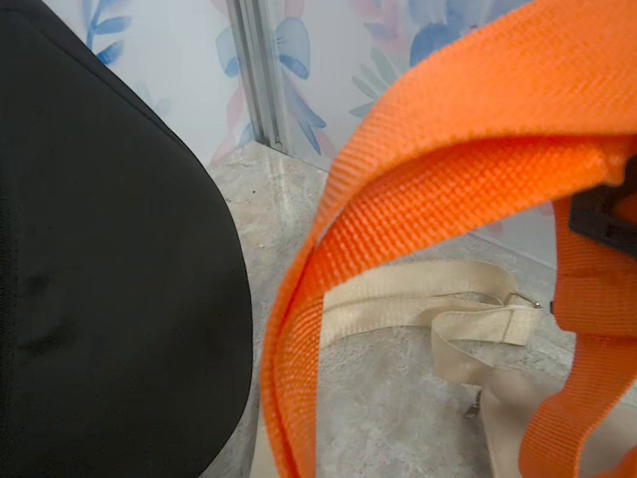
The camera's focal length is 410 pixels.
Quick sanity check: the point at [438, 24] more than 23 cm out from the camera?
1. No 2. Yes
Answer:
2
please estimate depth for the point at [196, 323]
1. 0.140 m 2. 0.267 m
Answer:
2
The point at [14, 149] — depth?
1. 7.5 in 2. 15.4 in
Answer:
1
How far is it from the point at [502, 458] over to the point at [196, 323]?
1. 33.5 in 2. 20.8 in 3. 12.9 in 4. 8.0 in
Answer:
4
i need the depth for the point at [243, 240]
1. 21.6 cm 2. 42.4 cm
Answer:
2
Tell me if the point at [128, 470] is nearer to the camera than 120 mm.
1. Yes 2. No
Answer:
2
